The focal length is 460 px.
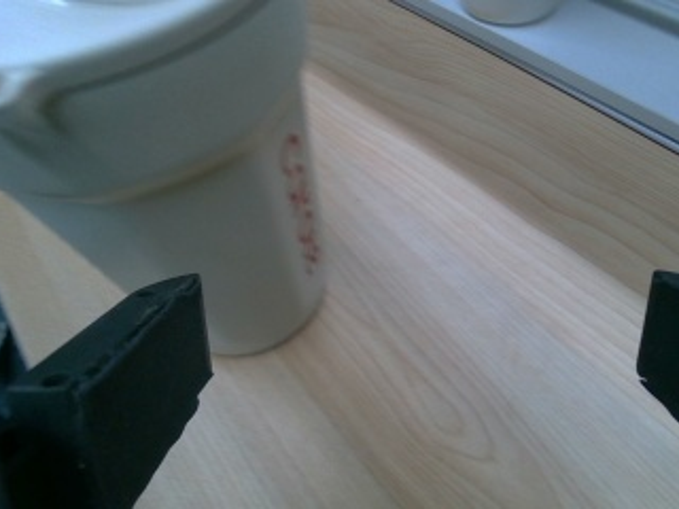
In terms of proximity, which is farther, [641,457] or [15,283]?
[15,283]

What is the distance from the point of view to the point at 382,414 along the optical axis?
0.572ft

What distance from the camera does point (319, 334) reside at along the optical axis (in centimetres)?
19.6

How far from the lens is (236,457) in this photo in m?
0.17

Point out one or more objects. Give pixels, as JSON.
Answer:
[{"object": "cup", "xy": [196, 179]}]

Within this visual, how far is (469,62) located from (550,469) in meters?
0.24

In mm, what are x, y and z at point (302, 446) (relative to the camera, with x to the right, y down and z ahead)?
(-13, 71, 172)

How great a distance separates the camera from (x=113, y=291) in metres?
0.22

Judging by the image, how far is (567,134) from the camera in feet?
0.81

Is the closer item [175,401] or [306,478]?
[175,401]

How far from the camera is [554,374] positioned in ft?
0.57

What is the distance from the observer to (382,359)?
187 millimetres

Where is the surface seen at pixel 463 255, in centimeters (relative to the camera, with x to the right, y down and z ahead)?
(5.8, 0.1, 21.0)

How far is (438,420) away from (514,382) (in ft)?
0.11

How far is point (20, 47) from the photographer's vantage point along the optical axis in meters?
0.08

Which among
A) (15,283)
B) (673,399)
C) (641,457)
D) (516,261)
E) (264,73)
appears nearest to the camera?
(673,399)

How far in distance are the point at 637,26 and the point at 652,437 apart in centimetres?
24.9

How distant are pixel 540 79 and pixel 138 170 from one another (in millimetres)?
261
